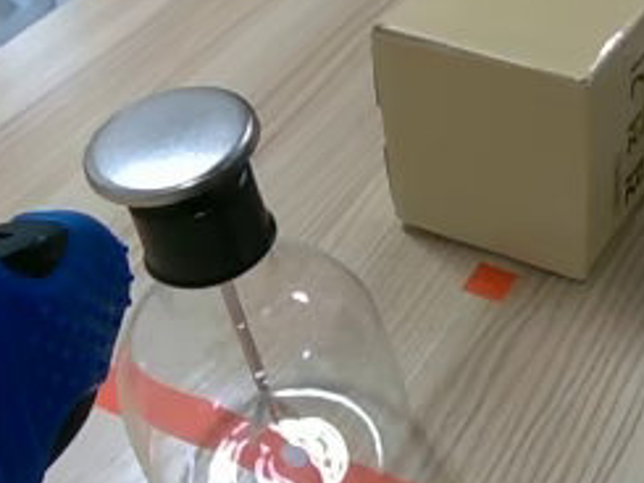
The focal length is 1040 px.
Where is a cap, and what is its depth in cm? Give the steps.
Position in the image: (169, 156)
Endpoints: (141, 101), (249, 265)
Apparent size = sqrt((249 - 141)^2 + (265 - 101)^2) = 196 px
True size: about 5.7 cm
Distance = focal length * true size / apparent size = 1040 * 5.7 / 196 = 30.2 cm
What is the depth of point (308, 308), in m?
0.33
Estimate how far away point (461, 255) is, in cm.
46.5
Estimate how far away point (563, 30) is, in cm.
40.3
